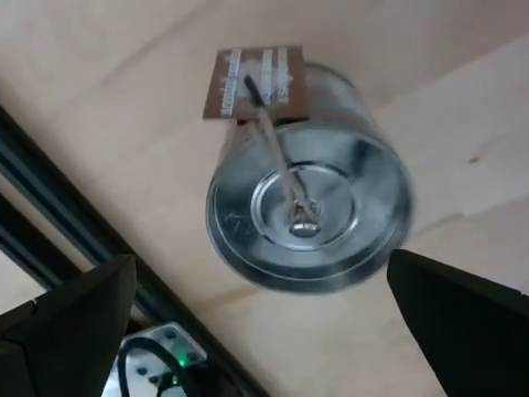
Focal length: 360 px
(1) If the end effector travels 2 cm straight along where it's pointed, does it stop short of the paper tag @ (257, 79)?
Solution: Yep.
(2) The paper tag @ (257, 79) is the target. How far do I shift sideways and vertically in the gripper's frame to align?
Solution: Right: 0.1 cm and up: 5.3 cm.
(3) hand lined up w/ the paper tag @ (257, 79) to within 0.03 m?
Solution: Nope.
